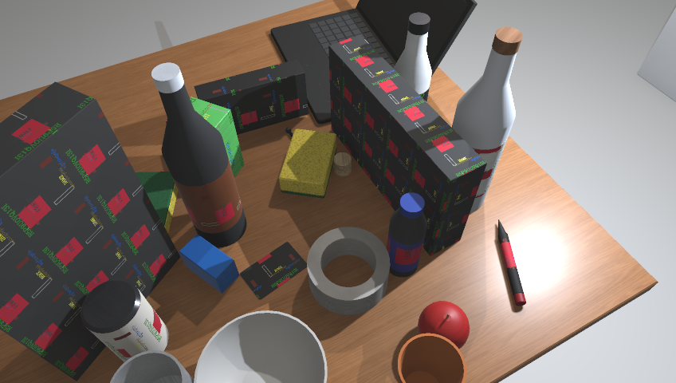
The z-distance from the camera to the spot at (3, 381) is 25 inches.
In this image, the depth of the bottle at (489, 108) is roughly 24 inches.
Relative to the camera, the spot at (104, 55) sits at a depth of 84 inches.
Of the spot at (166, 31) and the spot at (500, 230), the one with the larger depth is the spot at (166, 31).
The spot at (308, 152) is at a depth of 32 inches.
